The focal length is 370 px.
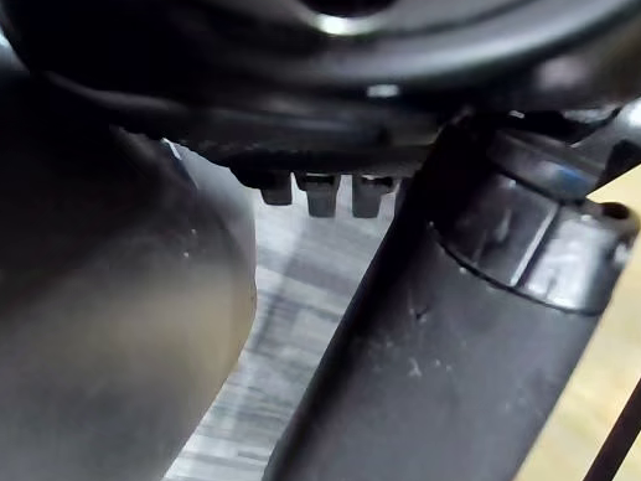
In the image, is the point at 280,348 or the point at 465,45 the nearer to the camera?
the point at 465,45

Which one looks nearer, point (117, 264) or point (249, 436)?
point (117, 264)

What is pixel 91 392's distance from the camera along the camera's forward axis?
0.088 meters

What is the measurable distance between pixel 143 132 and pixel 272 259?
0.602m

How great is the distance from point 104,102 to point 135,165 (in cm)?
3.7

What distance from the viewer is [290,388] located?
2.368 feet

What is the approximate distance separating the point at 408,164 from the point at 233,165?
36mm

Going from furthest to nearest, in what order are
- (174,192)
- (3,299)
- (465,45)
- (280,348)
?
(280,348), (174,192), (3,299), (465,45)

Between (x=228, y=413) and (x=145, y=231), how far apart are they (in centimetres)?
72.1

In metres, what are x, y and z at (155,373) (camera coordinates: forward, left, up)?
(0.105, 0.045, -0.037)

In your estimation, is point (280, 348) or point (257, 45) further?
point (280, 348)

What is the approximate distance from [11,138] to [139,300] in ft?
0.141

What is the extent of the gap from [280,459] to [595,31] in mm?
73

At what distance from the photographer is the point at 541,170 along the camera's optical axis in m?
0.047

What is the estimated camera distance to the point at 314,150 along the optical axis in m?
0.066

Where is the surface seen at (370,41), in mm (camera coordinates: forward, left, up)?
(47, -6, 24)

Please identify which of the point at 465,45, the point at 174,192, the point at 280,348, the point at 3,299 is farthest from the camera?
the point at 280,348

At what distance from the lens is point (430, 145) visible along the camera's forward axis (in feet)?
0.197

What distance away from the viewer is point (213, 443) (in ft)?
2.401

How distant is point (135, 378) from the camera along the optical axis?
0.324 ft

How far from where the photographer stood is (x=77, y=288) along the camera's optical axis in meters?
0.087

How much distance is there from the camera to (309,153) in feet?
0.223

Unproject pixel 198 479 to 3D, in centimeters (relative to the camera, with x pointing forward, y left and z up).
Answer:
(74.6, 24.4, -48.3)
